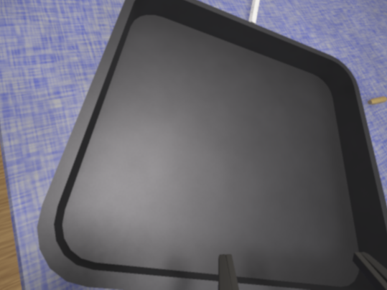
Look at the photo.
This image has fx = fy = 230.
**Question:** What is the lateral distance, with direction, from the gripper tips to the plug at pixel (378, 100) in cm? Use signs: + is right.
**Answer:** 18.6

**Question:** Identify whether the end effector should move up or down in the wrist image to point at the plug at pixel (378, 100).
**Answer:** up

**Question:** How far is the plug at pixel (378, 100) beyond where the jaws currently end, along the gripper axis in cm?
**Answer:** 19.8

